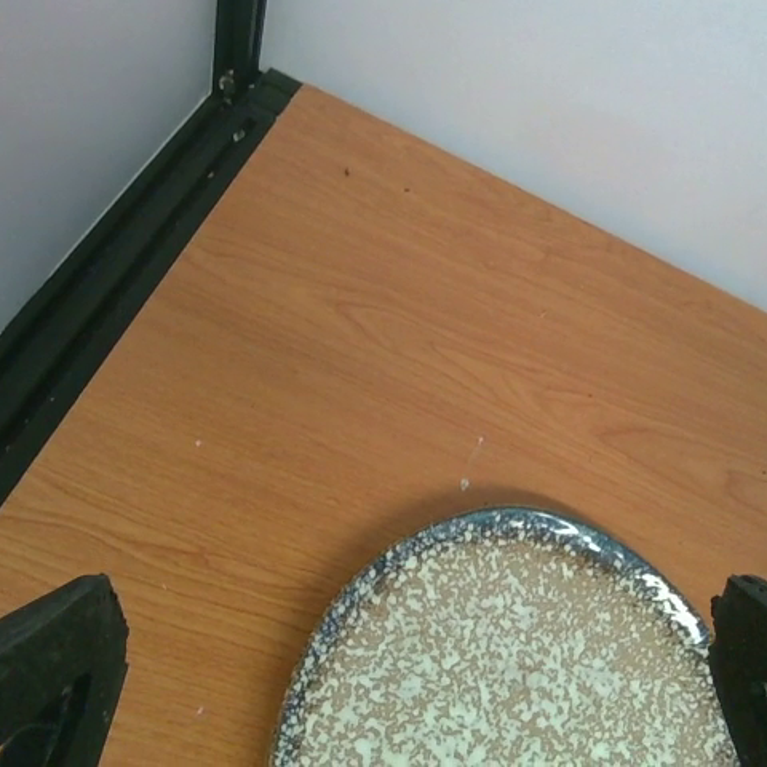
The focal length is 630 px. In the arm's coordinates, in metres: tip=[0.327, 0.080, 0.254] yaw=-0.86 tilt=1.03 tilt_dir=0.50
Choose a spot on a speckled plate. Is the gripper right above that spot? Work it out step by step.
Speckled plate: at (499, 523)
Going straight down, the gripper lands at: (246, 719)
Error right in the image ≈ 0.128 m
Error up in the image ≈ 0.105 m
Image right, in the arm's axes = (cos(yaw), sin(yaw)) = (cos(-0.86), sin(-0.86)) = (0.652, -0.758)
Image up, in the arm's axes = (-sin(yaw), cos(yaw)) = (0.758, 0.652)
Move = error right * image right + error up * image up = 0.128 * (0.652, -0.758) + 0.105 * (0.758, 0.652) = (0.163, -0.029) m
Target = tip + move = (0.327, 0.080) + (0.163, -0.029) = (0.490, 0.051) m
Length of the move = sqrt(0.163^2 + (-0.029)^2) = 0.166 m
Lined up (within 0.02 m)? 0.166 >= 0.02, so no
